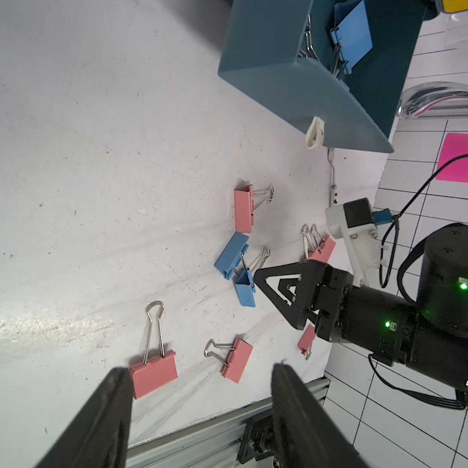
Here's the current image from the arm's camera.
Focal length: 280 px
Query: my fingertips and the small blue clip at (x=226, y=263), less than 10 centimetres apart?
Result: no
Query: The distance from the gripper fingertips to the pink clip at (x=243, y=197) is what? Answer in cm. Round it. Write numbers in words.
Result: twenty-six centimetres
